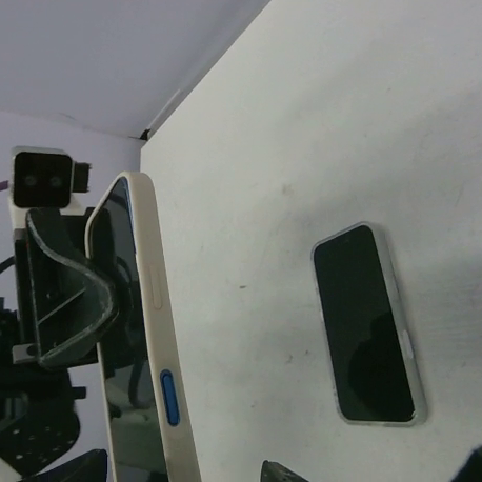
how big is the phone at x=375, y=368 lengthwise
145 mm

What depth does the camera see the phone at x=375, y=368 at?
303 mm

